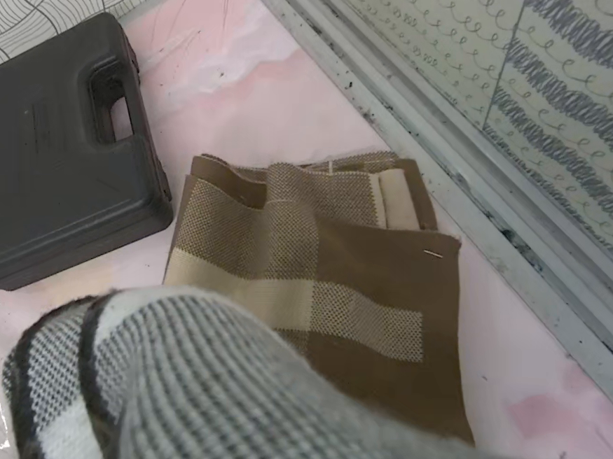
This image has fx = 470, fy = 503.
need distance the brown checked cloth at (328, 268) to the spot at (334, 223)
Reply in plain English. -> Just about 34 mm.
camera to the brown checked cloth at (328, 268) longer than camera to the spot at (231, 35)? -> no
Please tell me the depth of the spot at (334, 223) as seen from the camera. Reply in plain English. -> The spot at (334, 223) sits about 371 mm away.
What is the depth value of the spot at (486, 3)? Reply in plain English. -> Somewhere near 367 mm.
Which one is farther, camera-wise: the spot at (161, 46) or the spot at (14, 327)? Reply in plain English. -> The spot at (161, 46) lies farther out.
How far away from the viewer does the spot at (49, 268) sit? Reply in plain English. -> Approximately 393 mm.
